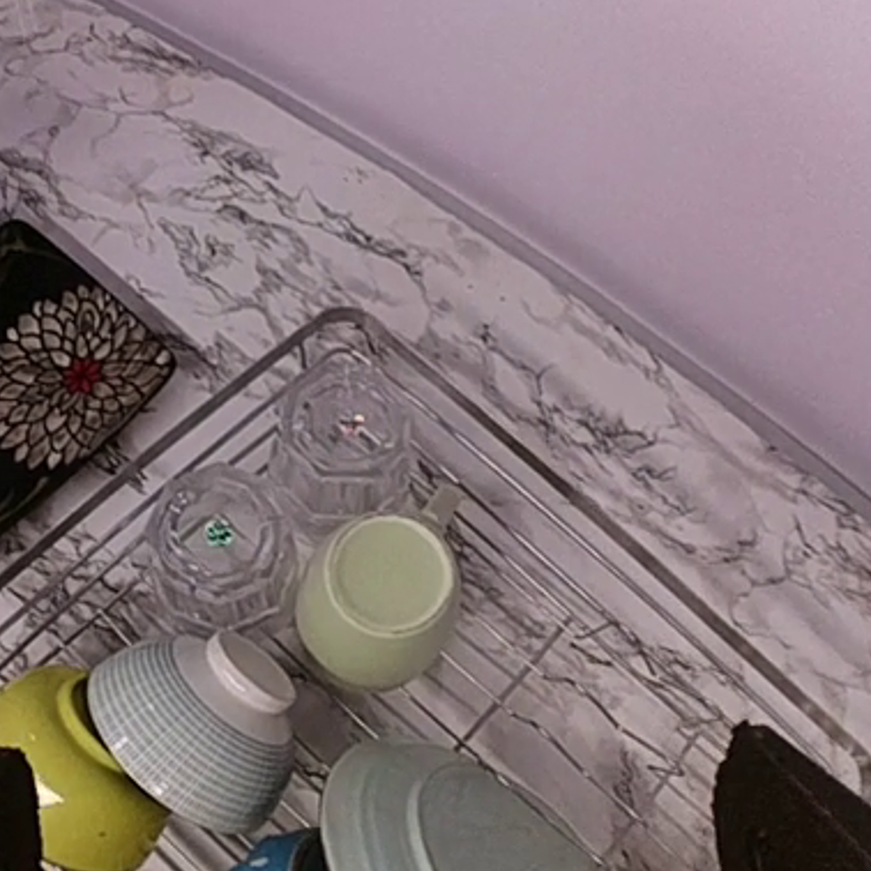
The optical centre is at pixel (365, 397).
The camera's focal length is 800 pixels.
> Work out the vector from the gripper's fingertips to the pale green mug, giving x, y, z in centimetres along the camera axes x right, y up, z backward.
(0.4, -3.5, -23.9)
